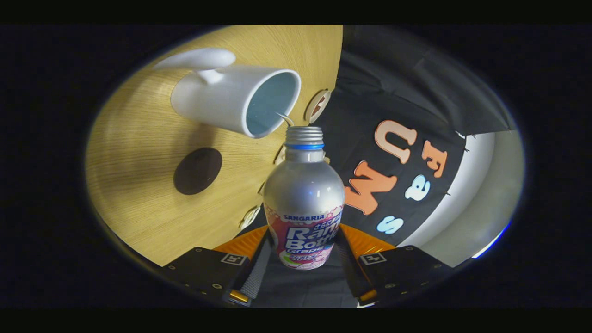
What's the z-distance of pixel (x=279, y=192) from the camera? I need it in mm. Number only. 101
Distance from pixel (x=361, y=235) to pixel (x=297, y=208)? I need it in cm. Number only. 6.9
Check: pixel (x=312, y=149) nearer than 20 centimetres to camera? Yep.
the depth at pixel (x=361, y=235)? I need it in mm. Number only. 111
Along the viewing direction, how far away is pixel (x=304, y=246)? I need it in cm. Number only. 11.3
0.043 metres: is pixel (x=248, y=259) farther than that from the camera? Yep.
